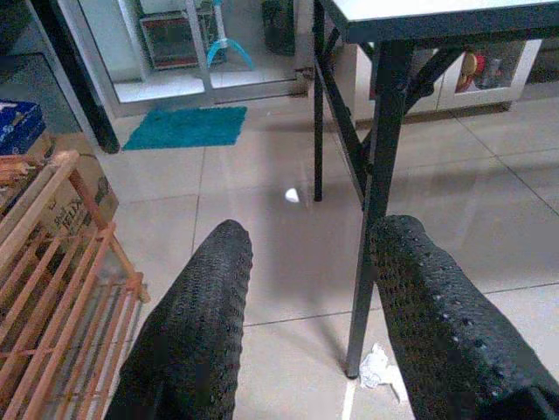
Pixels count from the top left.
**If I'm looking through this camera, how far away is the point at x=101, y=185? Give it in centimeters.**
~109.8 cm

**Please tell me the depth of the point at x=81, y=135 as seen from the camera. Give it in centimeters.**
~103.5 cm

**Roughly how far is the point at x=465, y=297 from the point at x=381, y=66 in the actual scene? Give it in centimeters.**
~32.2 cm

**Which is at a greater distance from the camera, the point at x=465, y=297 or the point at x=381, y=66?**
the point at x=381, y=66

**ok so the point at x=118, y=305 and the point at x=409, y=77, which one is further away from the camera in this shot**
the point at x=118, y=305

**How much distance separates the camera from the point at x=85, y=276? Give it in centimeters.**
~70.9 cm

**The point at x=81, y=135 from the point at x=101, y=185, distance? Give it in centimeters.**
~16.1 cm

